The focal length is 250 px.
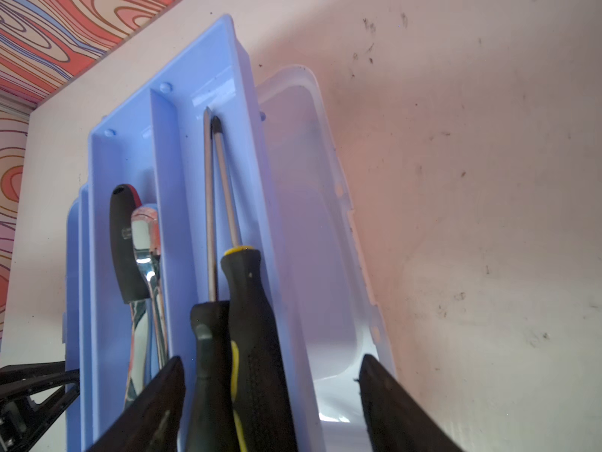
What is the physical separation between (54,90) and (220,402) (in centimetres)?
81.4

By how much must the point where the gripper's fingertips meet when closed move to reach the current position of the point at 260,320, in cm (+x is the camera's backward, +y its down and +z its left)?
(-0.1, -1.7, 0.2)

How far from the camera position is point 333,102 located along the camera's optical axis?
0.749 feet

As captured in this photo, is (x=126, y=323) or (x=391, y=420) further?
(x=126, y=323)

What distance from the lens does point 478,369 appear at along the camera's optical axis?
17.1 centimetres

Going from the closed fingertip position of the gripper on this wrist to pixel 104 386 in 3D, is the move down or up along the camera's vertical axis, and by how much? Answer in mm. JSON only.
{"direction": "down", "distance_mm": 33}

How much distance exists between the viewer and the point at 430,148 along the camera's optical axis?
0.639 feet

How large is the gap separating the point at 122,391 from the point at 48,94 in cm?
78.1

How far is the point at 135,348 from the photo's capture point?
127mm

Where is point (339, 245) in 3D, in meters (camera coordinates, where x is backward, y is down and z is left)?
(-0.212, 0.015, -0.029)

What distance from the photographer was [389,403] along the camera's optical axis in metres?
0.075

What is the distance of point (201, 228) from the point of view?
5.39 inches

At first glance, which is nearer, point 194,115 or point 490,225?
point 194,115

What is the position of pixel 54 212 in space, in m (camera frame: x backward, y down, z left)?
(-0.436, -0.026, 0.488)

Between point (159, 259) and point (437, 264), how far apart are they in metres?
0.177

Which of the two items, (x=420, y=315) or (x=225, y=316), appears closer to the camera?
(x=225, y=316)

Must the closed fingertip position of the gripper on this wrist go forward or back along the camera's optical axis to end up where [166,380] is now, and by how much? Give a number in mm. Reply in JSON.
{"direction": "back", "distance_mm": 18}

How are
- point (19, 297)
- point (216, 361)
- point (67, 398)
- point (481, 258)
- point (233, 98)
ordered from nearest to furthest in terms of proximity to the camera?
point (216, 361)
point (233, 98)
point (481, 258)
point (67, 398)
point (19, 297)

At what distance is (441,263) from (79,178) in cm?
55.4

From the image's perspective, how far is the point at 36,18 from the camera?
0.377 metres

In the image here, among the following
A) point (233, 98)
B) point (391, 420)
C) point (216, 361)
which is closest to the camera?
point (391, 420)

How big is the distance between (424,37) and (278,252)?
20.6cm

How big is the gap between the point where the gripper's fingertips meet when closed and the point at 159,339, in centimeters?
6.8

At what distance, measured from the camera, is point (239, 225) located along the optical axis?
0.414ft

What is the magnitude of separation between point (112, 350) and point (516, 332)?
23.6cm

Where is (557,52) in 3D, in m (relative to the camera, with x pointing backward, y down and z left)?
(-0.175, -0.097, -0.151)

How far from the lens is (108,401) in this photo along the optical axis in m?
0.126
